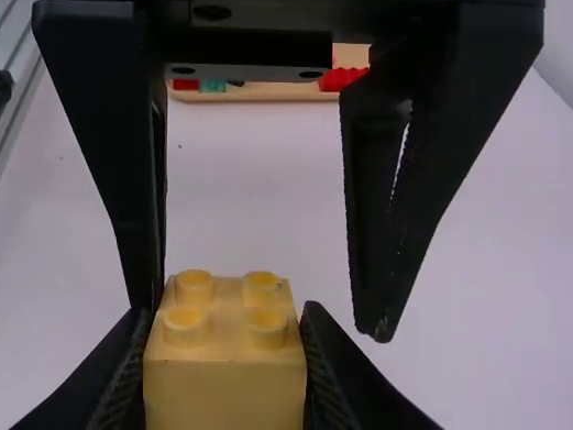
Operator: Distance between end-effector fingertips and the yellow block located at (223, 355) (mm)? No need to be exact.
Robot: 15
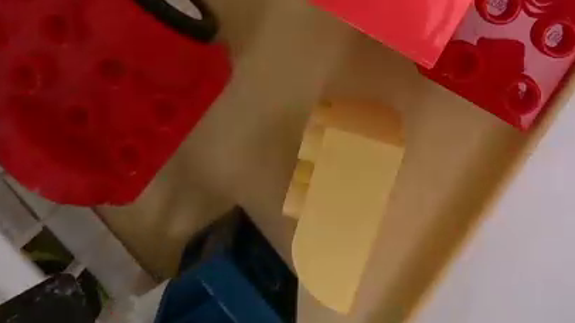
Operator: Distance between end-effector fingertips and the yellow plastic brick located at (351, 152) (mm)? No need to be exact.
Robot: 44
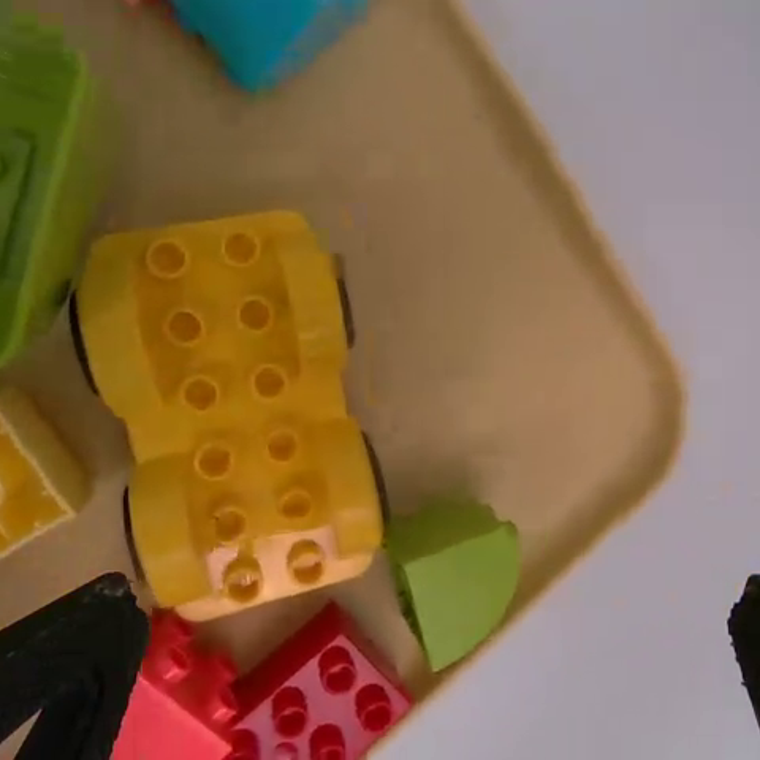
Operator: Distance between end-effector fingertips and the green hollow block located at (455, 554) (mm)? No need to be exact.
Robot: 68
